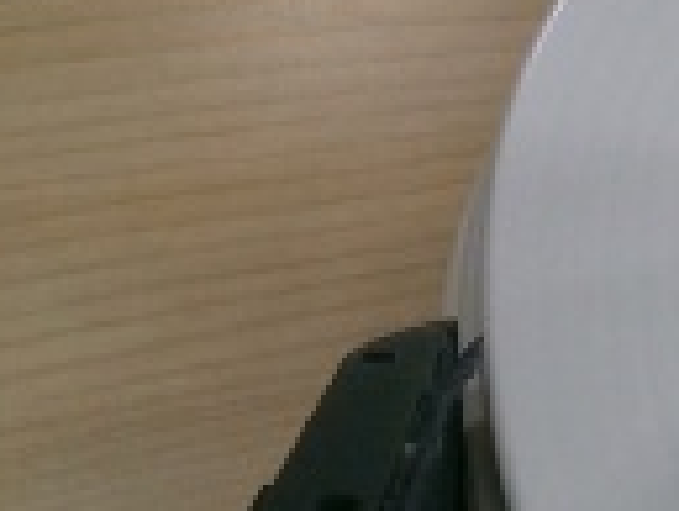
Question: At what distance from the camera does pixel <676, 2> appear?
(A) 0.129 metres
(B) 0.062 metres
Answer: A

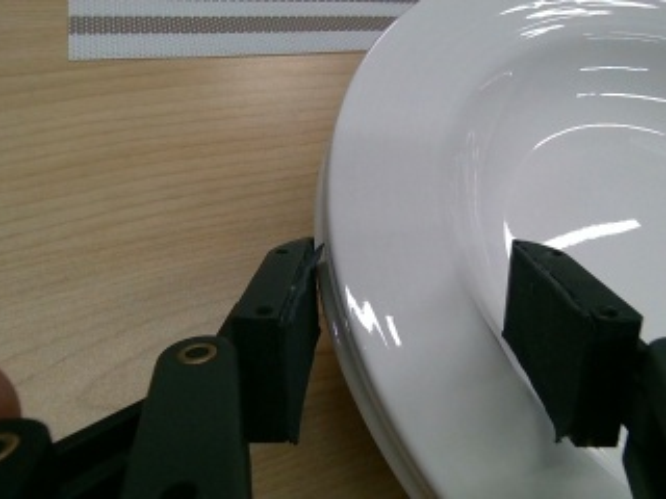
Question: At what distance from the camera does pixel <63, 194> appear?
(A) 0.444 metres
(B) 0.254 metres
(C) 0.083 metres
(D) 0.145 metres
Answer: D

